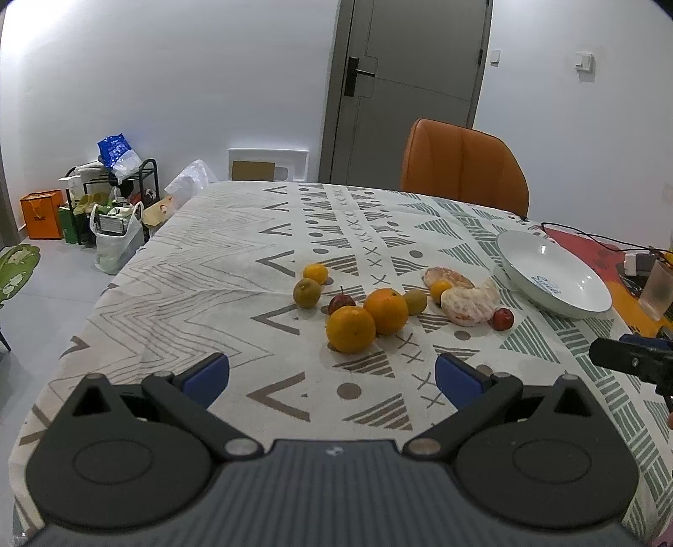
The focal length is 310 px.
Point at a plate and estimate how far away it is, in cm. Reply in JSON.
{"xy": [547, 272], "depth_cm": 41.7}
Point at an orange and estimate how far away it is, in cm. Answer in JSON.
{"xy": [389, 310], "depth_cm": 26.8}
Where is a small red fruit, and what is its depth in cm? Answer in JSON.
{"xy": [503, 318], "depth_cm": 29.2}
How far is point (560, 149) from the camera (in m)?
0.962
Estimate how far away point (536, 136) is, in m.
1.101
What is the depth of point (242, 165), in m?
1.632
